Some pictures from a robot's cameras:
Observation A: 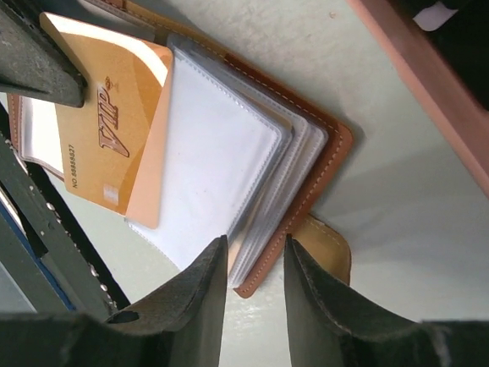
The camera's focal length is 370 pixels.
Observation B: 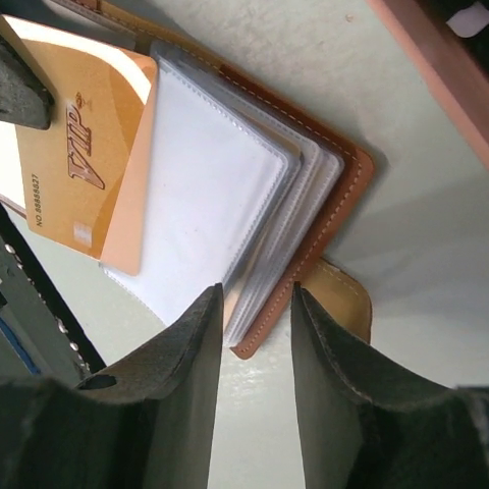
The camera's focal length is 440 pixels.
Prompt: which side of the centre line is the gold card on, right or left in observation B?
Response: Left

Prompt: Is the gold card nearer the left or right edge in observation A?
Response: Left

